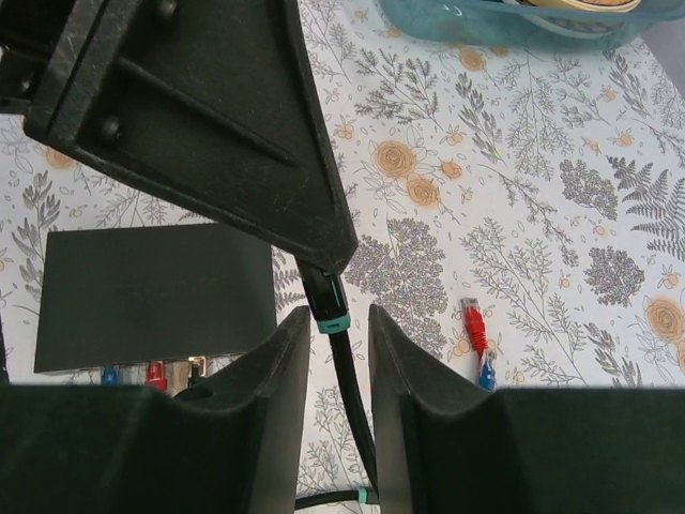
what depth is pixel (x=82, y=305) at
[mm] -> Approx. 287 millimeters.
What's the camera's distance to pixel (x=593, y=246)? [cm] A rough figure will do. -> Approx. 39 centimeters.
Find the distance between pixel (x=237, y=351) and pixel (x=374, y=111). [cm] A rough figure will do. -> Approx. 26 centimeters.
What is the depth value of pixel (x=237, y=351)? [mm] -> Approx. 293 millimeters.
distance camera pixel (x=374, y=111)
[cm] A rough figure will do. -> Approx. 41 centimeters.
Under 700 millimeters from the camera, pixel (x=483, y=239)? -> Yes.
